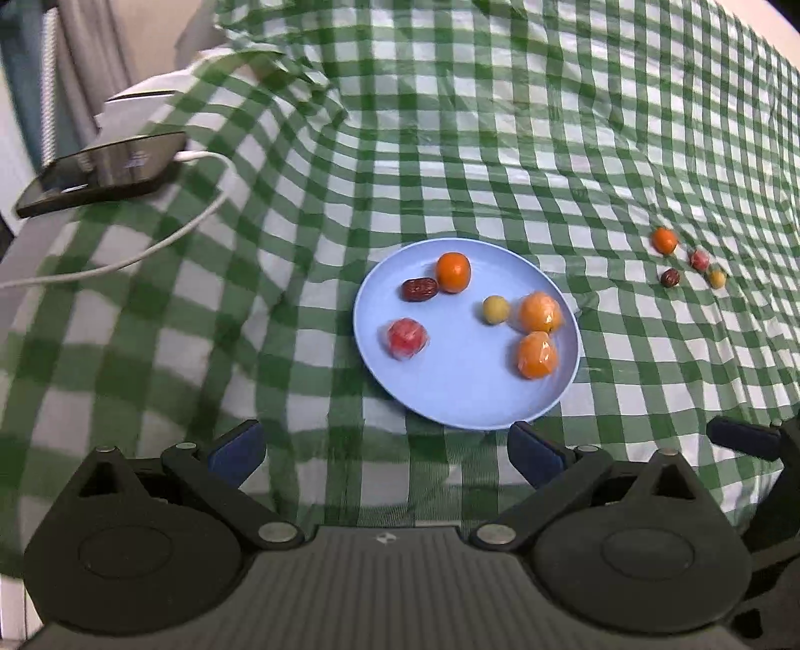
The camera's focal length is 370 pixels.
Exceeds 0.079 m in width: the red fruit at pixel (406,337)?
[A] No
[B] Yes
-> A
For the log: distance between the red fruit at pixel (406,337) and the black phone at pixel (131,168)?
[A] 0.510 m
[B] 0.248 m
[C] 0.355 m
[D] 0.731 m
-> B
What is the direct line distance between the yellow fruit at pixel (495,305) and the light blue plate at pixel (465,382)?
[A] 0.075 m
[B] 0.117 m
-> A
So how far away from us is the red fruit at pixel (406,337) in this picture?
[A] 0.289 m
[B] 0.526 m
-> A
